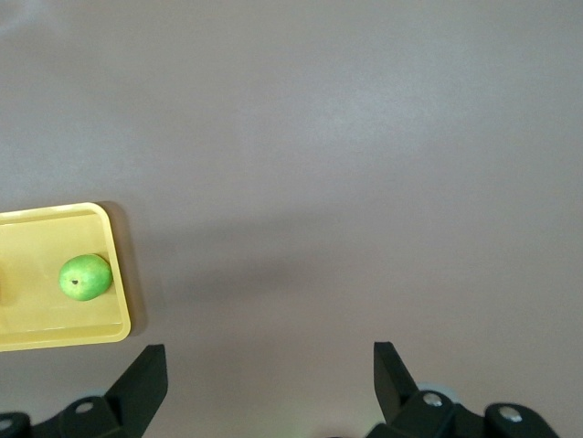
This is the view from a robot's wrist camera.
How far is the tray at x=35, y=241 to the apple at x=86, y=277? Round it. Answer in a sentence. They're about 15 cm apart.
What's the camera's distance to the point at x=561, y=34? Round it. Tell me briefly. Depth: 53 cm.
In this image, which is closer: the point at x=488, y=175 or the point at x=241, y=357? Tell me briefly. The point at x=488, y=175, it seems.
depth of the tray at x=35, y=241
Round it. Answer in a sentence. The depth is 66 cm.
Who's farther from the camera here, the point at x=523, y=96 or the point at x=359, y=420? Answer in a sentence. The point at x=359, y=420 is the farther one.
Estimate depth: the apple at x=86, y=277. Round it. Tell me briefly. 61 cm or so.
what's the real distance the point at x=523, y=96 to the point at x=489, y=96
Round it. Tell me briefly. About 5 cm.
